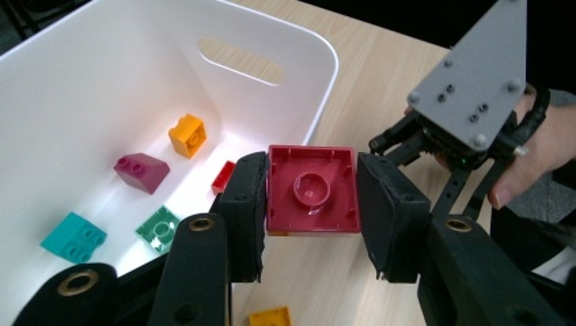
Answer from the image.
**To bring the camera into contact with one of the green brick at (159, 228) or the dark red square brick at (313, 190), which needs more travel?**
the green brick

**In a depth map from this camera where larger values mean farther, would the dark red square brick at (313, 190) have a larger value than the teal brick at (74, 237)?**
no

**A guess about which side of the dark red square brick at (313, 190) the purple brick at (141, 170) is on turned out correct. Which side was guessed, left or right?**
left

**Which side should I shove the green brick at (159, 228) from, left or right, so it slides out of the frame across the closer side edge?**
right

**Turn the picture a quarter turn clockwise: would the dark red square brick at (313, 190) be above or below the teal brick at (74, 237)?**
below

**Scanning the image left to right, which of the teal brick at (74, 237) or the orange brick at (186, 135) would the arm reach last?**
the orange brick

